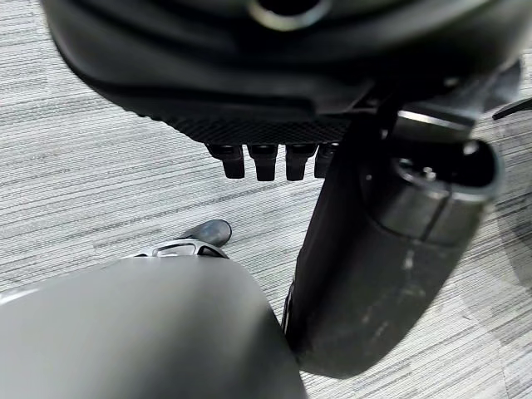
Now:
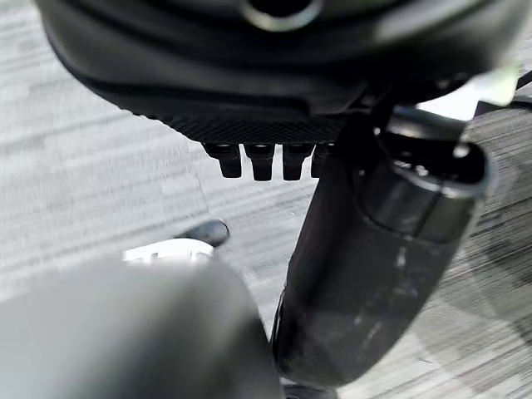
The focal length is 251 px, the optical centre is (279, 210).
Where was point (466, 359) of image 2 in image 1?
[496, 317]
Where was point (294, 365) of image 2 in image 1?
on the gripper
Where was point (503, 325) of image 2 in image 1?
[523, 290]
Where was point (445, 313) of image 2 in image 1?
[483, 279]
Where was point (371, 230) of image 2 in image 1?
on the gripper
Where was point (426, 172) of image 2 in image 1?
on the gripper
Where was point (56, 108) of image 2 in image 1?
hidden
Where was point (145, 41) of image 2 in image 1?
on the gripper
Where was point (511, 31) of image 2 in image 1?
on the gripper
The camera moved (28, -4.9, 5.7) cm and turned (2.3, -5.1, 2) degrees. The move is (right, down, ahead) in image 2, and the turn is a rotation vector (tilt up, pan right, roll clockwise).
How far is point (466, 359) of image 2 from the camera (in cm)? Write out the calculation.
Match in image 1: (496, 317)
Lens distortion: small
With the camera's turn undone = (496, 317) rotated by (-2.3, 5.1, -2) degrees = (548, 330)
Disparity in x = 548 - 466 = 82 px
Pixels from centre = 548 - 279 = 269 px
Depth = (focal length * move right - pixels from centre * move ahead) / disparity = (251 * 28 - 269 * 5.7) / 82 = (7028 - 1533.3) / 82 = 5494.7 / 82 = 67.0 cm
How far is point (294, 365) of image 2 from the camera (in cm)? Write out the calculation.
Match in image 1: it moves with the camera, so can't triangulate
Estimated depth ~ 8.3 cm
